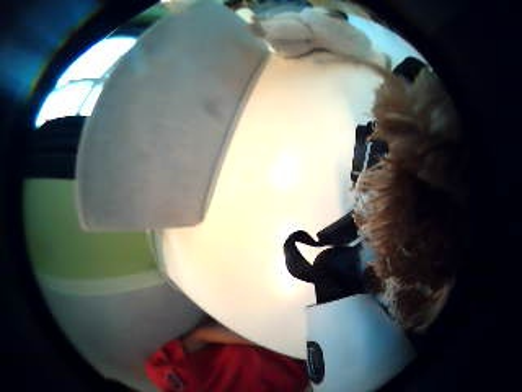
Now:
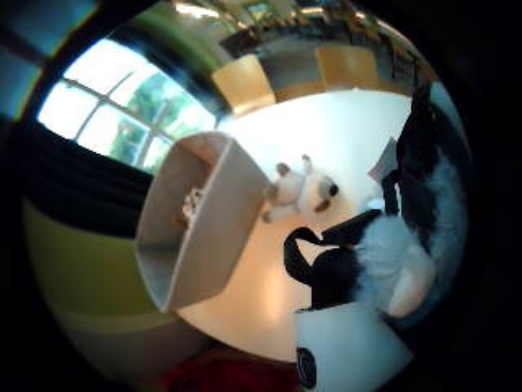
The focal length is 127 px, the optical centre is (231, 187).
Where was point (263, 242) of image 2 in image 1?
[279, 105]
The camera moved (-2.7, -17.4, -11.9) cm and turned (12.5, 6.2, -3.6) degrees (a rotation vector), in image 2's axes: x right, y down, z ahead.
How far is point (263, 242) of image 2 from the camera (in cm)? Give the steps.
Same point in image 1: (279, 105)
Lens distortion: too large to triangulate
Depth by eye ≈ 25.2 cm
